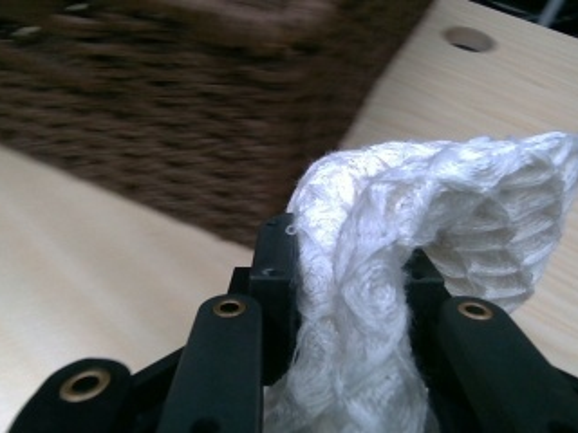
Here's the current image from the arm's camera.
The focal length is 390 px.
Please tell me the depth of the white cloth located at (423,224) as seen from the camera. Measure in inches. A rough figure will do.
approximately 3 in
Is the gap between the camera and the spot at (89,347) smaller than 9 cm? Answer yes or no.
no
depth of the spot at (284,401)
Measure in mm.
approximately 76 mm
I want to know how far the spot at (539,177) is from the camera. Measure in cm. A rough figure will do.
approximately 8 cm
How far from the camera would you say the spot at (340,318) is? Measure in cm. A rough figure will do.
approximately 7 cm
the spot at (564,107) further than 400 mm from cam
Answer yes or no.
no
